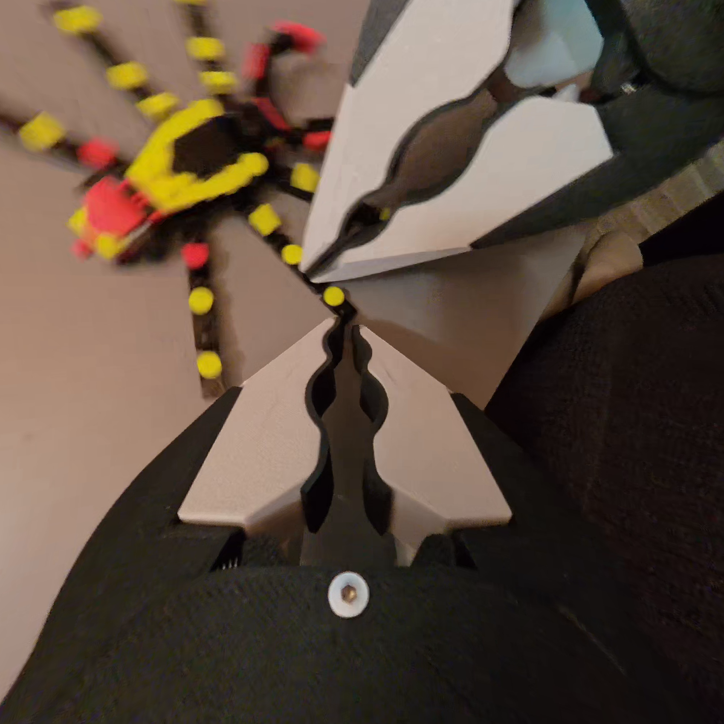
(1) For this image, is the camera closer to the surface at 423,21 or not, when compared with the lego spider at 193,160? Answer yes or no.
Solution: yes
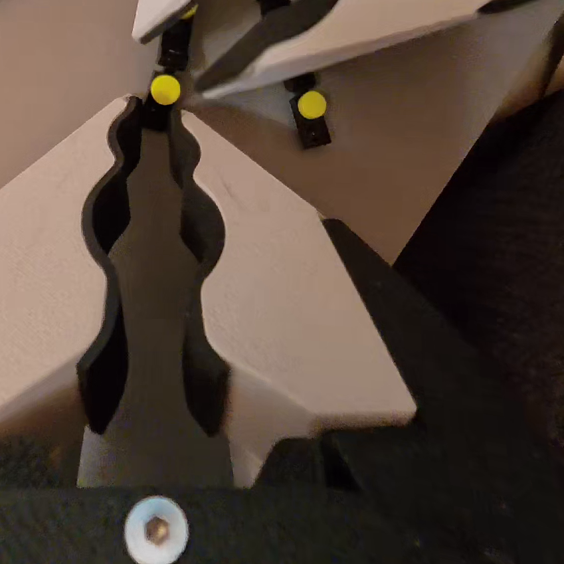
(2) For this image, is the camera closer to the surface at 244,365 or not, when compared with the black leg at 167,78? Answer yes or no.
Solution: yes
